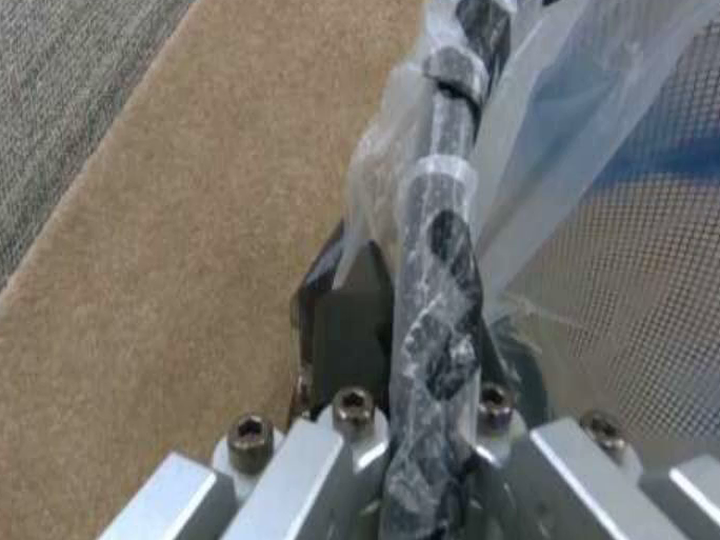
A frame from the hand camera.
Please identify which of the spot at pixel (691,226) and the spot at pixel (62,424) is nearest the camera. Tell me briefly.

The spot at pixel (691,226) is the nearer one.

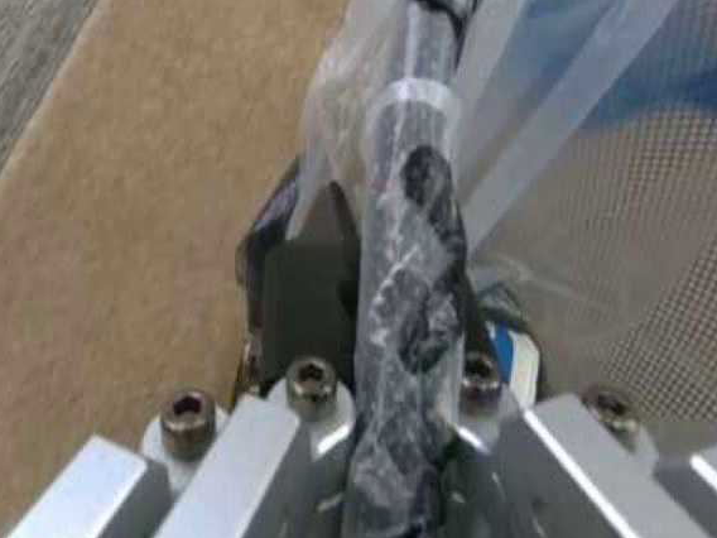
Please identify which of the spot at pixel (332,292) and the spot at pixel (152,81) is nearest the camera. Tell me briefly.

The spot at pixel (332,292) is the nearer one.

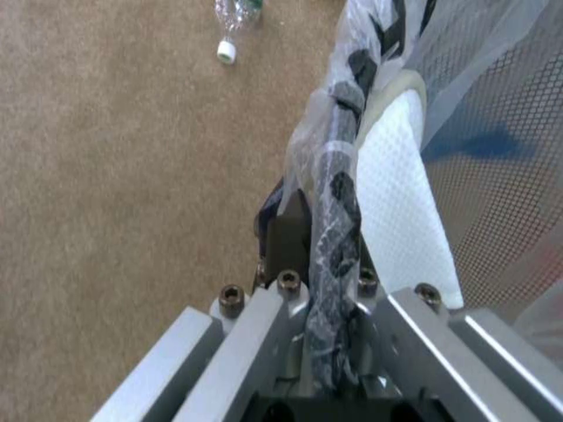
Please identify which of the spot at pixel (64,368) and the spot at pixel (546,180) is nearest the camera. Tell me briefly.

The spot at pixel (546,180) is the nearer one.

